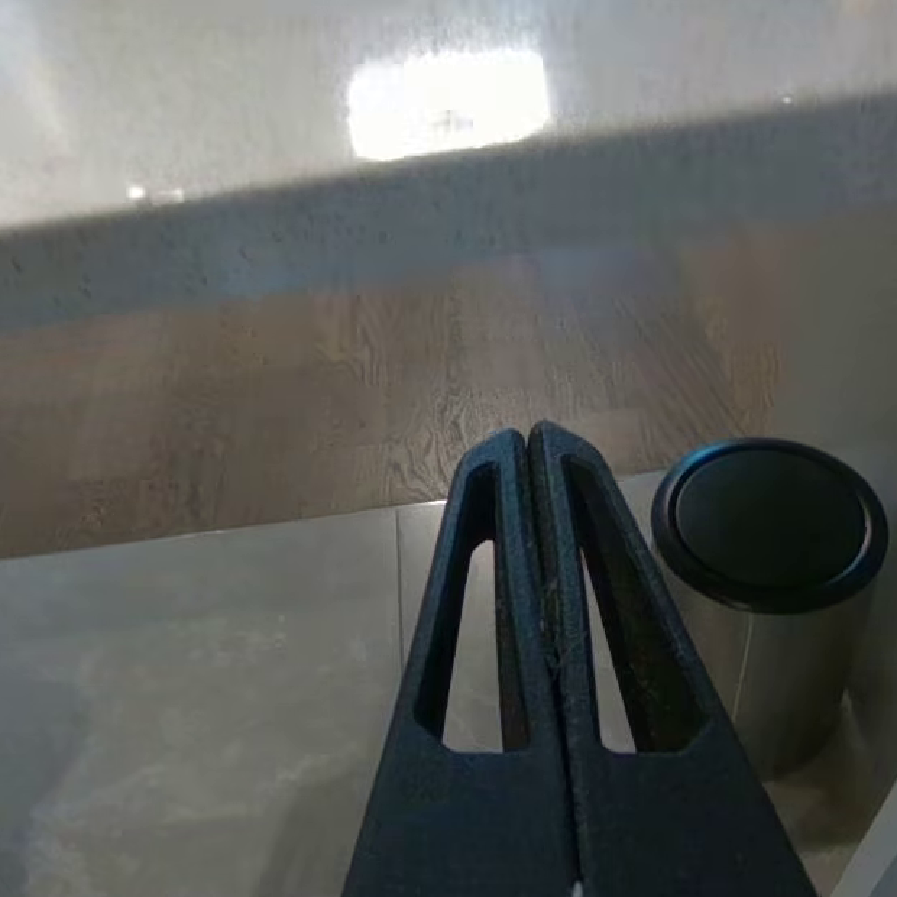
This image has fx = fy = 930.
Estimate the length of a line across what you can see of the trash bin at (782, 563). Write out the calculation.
Real size ≈ 27.3 cm
Opposite edges: (726, 441), (843, 693)
Size in pixels = √((843 − 726)² + (693 − 441)²) = 278 px
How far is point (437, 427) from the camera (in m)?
1.370
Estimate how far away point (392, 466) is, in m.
1.327
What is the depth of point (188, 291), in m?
0.295
